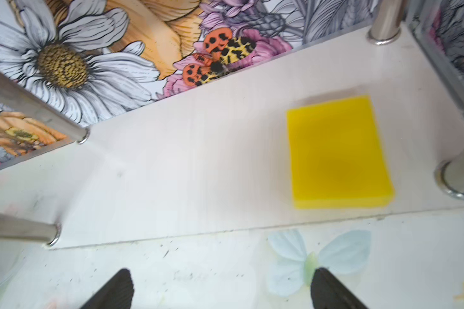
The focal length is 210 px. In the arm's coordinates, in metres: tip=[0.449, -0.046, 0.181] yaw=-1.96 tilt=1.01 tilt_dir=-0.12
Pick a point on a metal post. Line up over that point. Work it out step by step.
Metal post: at (14, 228)
Where the gripper would land: (285, 278)
Gap right in the picture ~ -0.308 m
Gap up in the picture ~ 0.050 m
Picture right, in the arm's axes = (cos(yaw), sin(yaw)) = (cos(-1.96), sin(-1.96)) = (-0.379, -0.925)
Picture up, in the arm's axes = (-sin(yaw), cos(yaw)) = (0.925, -0.379)
Move = gap right * picture right + gap up * picture up = -0.308 * (-0.379, -0.925) + 0.050 * (0.925, -0.379) = (0.163, 0.266) m
Target = tip + move = (0.449, -0.046) + (0.163, 0.266) = (0.612, 0.220) m
Distance to move = sqrt(0.163**2 + 0.266**2) = 0.312 m
Lined up to begin with (within 0.02 m)? 0.312 >= 0.02, so no
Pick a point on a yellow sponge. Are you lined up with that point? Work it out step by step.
Yellow sponge: at (339, 172)
Where the gripper would land: (285, 278)
Gap right in the picture ~ 0.066 m
Gap up in the picture ~ 0.070 m
Picture right, in the arm's axes = (cos(yaw), sin(yaw)) = (cos(-1.96), sin(-1.96)) = (-0.379, -0.925)
Picture up, in the arm's axes = (-sin(yaw), cos(yaw)) = (0.925, -0.379)
Move = gap right * picture right + gap up * picture up = 0.066 * (-0.379, -0.925) + 0.070 * (0.925, -0.379) = (0.040, -0.088) m
Target = tip + move = (0.449, -0.046) + (0.040, -0.088) = (0.489, -0.134) m
Distance to move = sqrt(0.040**2 + (-0.088)**2) = 0.097 m
Lined up (within 0.02 m)? 0.097 >= 0.02, so no
